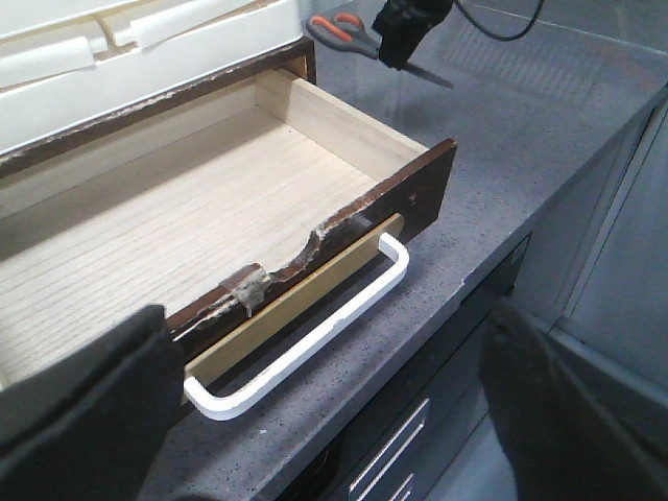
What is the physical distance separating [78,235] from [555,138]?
22.90 inches

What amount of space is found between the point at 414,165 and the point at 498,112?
1.461 ft

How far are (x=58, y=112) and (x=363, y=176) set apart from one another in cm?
23.2

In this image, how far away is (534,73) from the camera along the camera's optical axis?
2.676ft

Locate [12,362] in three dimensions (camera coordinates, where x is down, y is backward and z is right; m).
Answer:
(0.083, -0.315, -0.197)

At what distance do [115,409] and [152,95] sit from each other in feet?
1.064

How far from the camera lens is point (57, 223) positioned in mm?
396

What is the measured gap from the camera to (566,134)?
691 millimetres

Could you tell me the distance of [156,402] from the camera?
3.88 inches

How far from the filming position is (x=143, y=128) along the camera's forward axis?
1.449 feet

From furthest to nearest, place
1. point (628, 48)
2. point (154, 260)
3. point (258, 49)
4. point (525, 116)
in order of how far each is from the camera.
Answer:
1. point (628, 48)
2. point (525, 116)
3. point (258, 49)
4. point (154, 260)

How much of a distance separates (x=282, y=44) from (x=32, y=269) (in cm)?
25.8

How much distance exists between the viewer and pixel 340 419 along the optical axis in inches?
16.84

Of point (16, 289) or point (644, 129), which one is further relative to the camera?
point (644, 129)

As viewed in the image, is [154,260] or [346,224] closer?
[346,224]

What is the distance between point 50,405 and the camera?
0.071m

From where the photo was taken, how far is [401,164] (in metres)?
0.405

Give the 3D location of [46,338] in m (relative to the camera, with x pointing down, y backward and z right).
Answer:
(0.071, -0.327, -0.183)

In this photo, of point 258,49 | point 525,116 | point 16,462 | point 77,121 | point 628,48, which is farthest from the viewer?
point 628,48

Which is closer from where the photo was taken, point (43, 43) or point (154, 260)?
point (43, 43)

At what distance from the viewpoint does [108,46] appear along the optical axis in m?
0.335

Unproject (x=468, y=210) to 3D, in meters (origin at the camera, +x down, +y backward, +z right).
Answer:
(-0.019, -0.586, 0.152)

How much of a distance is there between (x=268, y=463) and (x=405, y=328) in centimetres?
16.5
